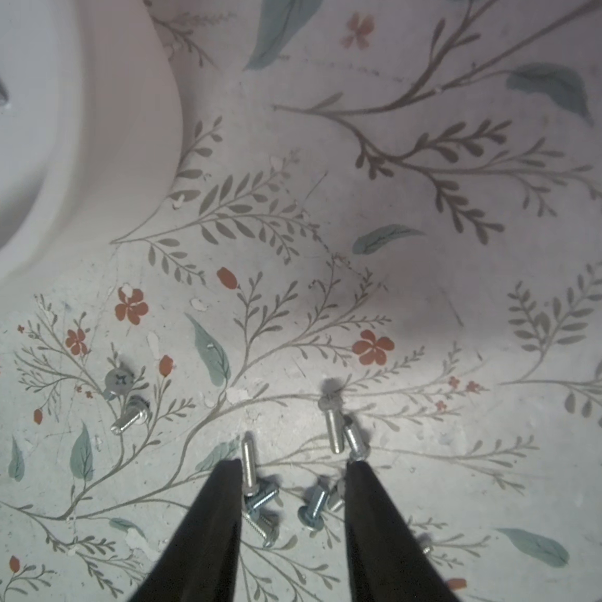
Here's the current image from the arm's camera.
fingertip plane to the screw at (311, 509): 3 centimeters
planar fingertip move to the screw at (311, 509): Right by 1 centimeter, down by 6 centimeters
